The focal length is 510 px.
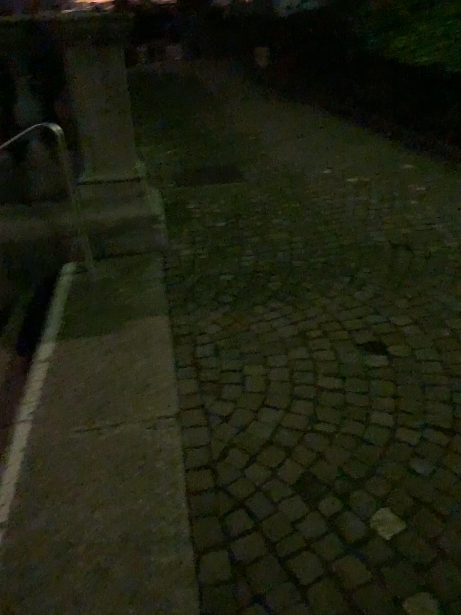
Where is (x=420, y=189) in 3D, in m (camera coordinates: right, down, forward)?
(1.60, -0.93, 4.27)

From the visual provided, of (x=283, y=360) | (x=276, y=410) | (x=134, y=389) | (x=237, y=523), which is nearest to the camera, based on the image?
(x=237, y=523)

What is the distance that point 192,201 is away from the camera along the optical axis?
4.37m

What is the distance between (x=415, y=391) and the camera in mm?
2076

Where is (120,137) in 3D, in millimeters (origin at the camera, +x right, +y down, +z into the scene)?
(-708, -1059, 3283)

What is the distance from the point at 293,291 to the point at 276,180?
2039 mm

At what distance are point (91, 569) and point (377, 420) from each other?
1.13m

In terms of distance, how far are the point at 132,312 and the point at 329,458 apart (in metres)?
1.42

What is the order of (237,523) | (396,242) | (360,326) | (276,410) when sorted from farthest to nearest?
(396,242) > (360,326) > (276,410) > (237,523)

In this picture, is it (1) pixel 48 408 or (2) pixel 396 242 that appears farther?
(2) pixel 396 242

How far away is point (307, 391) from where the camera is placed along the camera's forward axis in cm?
214

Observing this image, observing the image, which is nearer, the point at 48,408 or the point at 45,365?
the point at 48,408

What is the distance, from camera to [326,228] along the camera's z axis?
371 centimetres

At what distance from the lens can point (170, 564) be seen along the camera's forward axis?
4.81ft

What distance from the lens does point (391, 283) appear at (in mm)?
2887

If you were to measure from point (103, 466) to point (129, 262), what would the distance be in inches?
69.1

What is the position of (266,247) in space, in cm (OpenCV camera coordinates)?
(25, -37, 348)

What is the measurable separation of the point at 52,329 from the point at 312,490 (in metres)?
1.65

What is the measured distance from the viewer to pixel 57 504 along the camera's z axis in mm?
1679

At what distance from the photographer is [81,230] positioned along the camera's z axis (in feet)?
11.1

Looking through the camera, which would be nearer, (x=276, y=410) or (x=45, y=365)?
(x=276, y=410)

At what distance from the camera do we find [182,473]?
1.77 meters

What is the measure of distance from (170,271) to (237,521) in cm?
188
